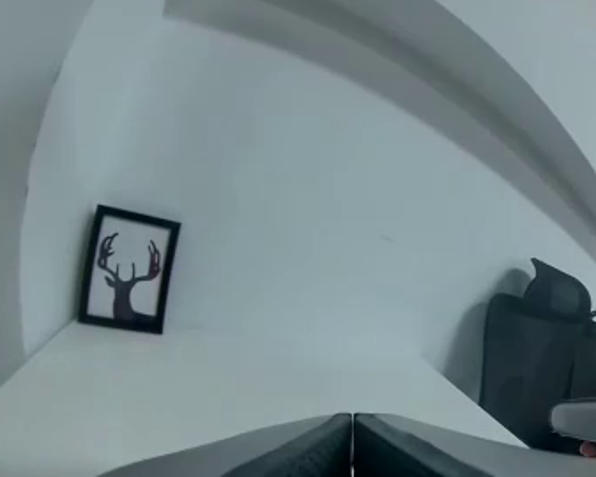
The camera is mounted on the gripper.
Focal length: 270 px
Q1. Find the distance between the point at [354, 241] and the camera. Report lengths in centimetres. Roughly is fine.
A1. 56

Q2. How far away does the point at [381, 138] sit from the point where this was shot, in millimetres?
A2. 553

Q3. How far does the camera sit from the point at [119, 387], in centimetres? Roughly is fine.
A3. 29

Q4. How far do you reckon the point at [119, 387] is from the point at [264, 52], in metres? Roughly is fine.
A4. 0.60

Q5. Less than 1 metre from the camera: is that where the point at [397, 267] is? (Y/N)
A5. Y

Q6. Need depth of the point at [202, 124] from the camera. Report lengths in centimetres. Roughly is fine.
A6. 48

